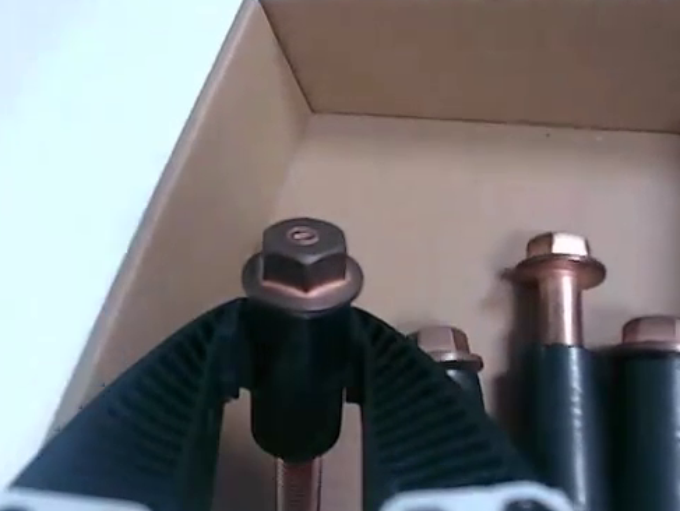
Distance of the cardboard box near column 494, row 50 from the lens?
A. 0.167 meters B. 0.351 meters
A. 0.167 meters
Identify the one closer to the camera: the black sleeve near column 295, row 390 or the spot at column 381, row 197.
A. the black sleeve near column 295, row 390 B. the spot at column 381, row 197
A. the black sleeve near column 295, row 390
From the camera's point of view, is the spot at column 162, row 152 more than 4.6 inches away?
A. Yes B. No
A. Yes
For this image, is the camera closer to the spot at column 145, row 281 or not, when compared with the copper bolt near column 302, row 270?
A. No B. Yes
A. No
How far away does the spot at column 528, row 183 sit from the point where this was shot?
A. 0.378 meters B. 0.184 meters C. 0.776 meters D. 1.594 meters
B. 0.184 meters
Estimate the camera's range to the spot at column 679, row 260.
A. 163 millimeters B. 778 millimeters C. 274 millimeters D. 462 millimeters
A. 163 millimeters
